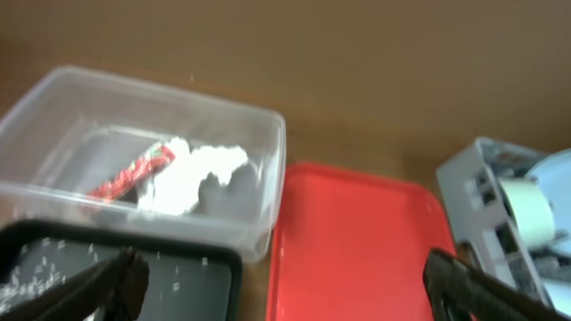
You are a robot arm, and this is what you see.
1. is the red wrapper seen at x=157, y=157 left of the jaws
yes
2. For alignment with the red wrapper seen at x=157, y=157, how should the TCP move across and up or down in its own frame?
186 mm to the left, 105 mm down
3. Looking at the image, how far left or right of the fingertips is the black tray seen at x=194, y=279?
114 mm to the left
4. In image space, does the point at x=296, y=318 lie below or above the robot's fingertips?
below
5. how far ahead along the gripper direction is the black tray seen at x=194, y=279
188 mm
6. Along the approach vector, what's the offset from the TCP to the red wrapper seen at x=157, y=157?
305 mm
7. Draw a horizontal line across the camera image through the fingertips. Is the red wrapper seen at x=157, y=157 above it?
yes
